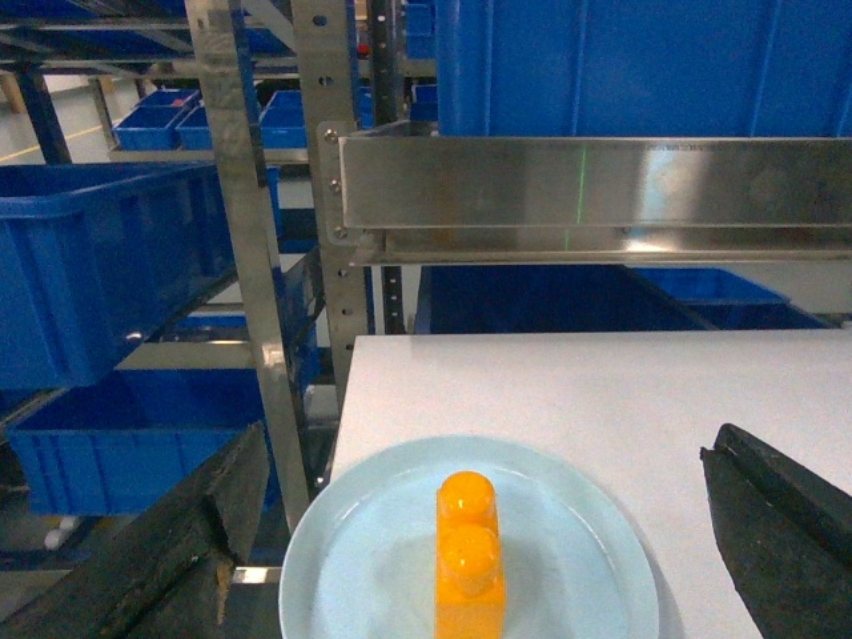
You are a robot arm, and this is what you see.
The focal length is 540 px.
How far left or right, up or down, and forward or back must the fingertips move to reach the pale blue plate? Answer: Left: 4.6 cm; down: 18.0 cm; forward: 11.1 cm.
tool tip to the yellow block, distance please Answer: 14.6 cm.
